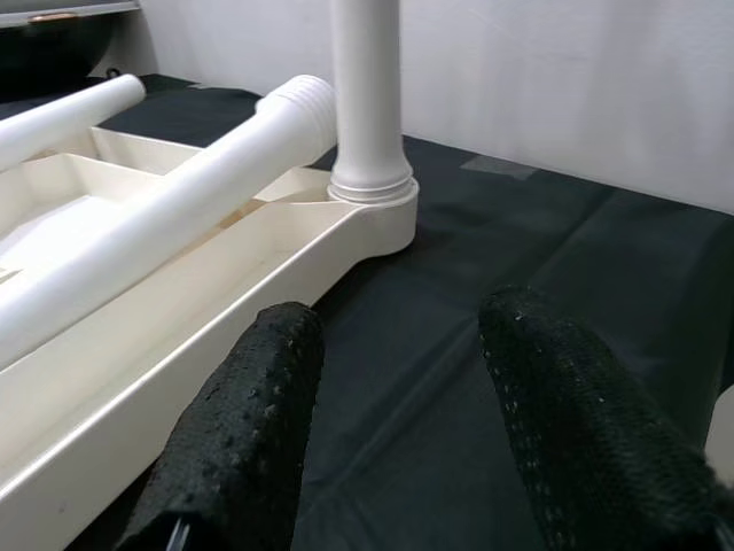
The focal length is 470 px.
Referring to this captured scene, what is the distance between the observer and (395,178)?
30.2 cm

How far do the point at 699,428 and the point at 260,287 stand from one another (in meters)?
0.22

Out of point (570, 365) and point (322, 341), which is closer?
point (570, 365)

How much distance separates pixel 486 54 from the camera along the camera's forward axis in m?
0.45

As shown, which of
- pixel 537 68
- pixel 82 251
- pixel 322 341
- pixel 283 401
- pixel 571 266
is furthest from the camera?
pixel 537 68

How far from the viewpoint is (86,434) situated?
159mm

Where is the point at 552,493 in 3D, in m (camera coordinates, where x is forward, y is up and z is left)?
(0.071, -0.032, -0.027)

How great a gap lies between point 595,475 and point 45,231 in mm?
419

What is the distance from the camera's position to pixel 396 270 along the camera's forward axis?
0.32 meters

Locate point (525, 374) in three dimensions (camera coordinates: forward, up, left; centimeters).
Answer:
(7.9, -1.6, -2.6)

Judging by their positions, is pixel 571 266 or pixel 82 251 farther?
pixel 571 266

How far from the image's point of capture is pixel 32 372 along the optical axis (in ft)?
0.65

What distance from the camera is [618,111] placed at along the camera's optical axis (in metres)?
0.40

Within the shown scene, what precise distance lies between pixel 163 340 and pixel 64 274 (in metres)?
0.06

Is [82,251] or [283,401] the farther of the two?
[82,251]

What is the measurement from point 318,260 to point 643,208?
0.29 metres

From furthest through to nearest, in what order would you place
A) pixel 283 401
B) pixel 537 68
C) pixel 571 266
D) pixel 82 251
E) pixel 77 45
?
pixel 77 45
pixel 537 68
pixel 571 266
pixel 82 251
pixel 283 401

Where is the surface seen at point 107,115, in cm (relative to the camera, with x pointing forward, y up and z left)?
(42.2, 15.2, 24.2)

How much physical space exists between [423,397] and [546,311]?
151mm

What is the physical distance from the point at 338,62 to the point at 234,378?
0.25 m

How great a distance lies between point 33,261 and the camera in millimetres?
313

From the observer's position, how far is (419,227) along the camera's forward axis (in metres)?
0.37

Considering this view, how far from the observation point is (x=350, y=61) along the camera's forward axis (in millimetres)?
265
